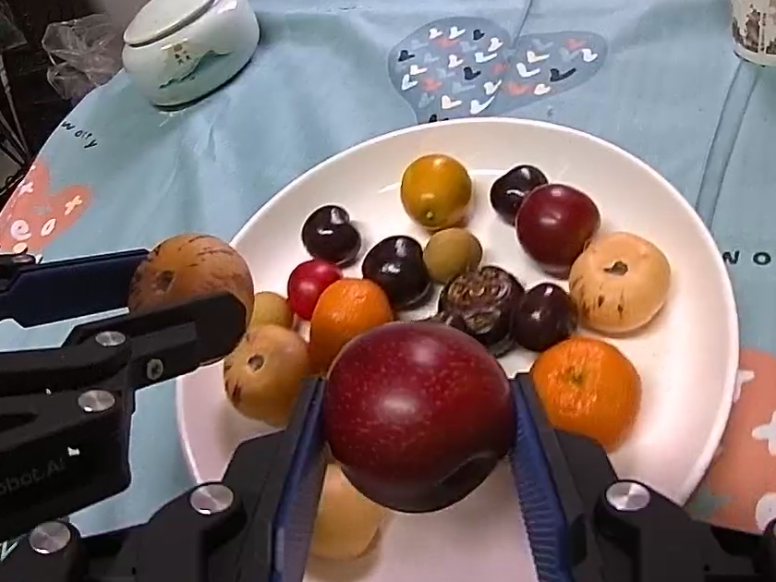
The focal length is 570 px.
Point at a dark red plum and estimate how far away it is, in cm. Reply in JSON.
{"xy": [418, 416], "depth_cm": 9.7}
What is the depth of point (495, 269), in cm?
26.1
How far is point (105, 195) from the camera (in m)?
0.43
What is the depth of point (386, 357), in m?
0.10
